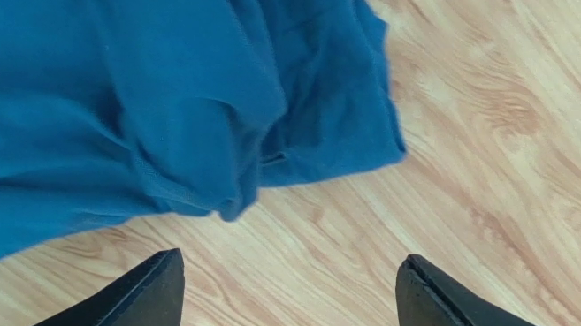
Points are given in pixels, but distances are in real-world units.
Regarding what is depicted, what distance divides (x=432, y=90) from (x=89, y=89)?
18.1 cm

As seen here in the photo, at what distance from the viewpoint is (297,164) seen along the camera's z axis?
0.271 m

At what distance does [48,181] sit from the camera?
219 millimetres

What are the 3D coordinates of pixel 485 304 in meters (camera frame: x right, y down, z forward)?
(0.037, 0.027, 0.105)

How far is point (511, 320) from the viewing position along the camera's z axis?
9.7 cm

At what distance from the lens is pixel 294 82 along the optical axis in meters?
0.267

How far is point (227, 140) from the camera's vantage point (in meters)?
0.221

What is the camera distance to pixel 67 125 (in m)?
0.212

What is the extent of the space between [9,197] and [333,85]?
0.145 m

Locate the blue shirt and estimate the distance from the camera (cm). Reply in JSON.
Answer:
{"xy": [37, 58], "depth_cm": 20.7}

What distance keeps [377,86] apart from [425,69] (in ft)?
0.190

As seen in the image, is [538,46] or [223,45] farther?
[538,46]

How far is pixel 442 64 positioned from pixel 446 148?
0.047 meters

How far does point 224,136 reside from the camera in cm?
22.0

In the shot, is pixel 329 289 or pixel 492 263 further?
pixel 492 263

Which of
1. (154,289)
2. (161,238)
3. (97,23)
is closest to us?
(154,289)

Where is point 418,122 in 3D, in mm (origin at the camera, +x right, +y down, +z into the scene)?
(70, -22, 312)

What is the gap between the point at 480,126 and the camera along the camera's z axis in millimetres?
326
